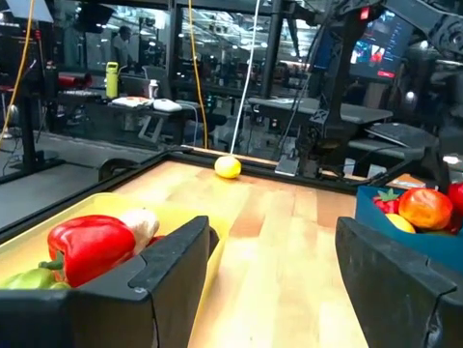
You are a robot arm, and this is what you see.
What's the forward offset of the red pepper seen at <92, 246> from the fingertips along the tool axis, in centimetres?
16.3 cm
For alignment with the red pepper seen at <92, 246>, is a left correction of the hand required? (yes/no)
yes
